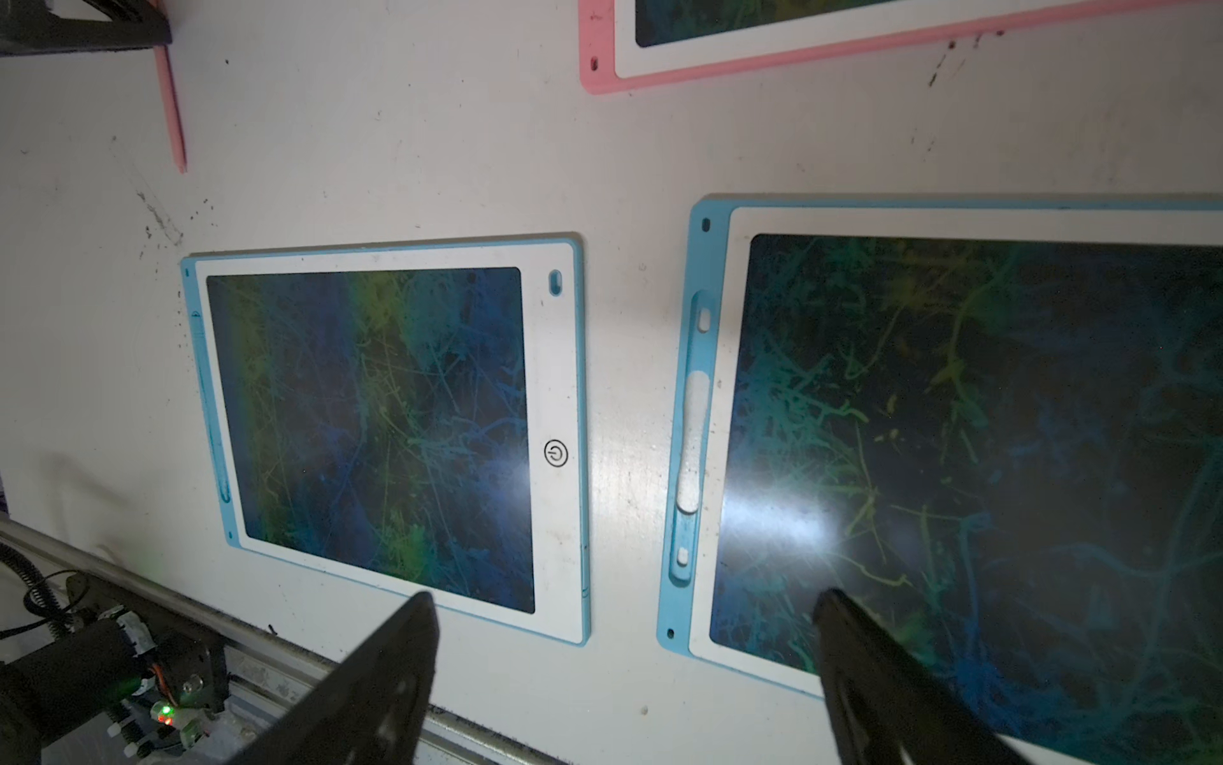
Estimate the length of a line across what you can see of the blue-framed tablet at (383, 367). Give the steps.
Actual span ≈ 19.0 cm
Edges: (381, 246), (388, 589)
Span in the image = √((388 − 381)² + (589 − 246)²) = 343 px
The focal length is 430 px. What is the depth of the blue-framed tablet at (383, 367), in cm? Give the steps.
Distance from the camera = focal length × actual span / span in the image = 430 × 19.0 / 343 = 23.8 cm
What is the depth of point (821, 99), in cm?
15.4
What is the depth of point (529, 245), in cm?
19.7
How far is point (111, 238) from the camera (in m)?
0.300
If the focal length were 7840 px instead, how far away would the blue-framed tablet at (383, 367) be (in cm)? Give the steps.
Distance from the camera = focal length × actual span / span in the image = 7840 × 19.0 / 343 = 434.3 cm
